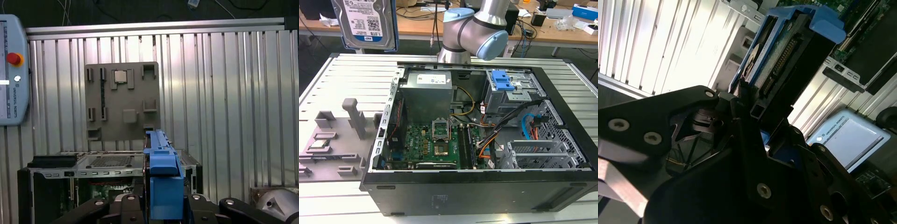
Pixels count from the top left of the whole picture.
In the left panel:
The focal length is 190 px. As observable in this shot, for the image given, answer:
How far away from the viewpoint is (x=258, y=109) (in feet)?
1.76

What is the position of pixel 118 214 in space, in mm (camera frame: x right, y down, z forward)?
(-17, 56, 102)

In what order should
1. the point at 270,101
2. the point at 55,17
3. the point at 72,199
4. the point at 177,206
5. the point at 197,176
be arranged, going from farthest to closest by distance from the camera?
the point at 55,17, the point at 270,101, the point at 72,199, the point at 197,176, the point at 177,206

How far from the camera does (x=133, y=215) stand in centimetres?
9.2

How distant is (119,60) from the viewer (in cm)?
53.2

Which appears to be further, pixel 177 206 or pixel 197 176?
pixel 197 176

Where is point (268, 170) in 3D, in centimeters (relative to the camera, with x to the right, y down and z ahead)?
(35.3, 16.5, 53.9)

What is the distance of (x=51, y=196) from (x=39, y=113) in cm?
23.3

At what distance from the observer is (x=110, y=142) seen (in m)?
0.53

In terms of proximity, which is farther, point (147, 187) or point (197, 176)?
point (197, 176)

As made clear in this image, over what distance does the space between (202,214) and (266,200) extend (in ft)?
1.78

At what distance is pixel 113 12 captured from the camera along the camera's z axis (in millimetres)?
1360

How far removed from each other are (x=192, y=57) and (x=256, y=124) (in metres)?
0.27

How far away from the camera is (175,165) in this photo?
0.12m

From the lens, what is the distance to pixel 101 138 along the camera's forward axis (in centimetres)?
52.2

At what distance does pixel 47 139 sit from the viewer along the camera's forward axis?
0.53 metres

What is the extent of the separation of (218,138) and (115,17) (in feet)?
4.01

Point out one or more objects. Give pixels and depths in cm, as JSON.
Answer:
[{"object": "teach pendant", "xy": [12, 70], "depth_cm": 49.3}, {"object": "blue bracket", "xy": [163, 175], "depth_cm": 12.0}]
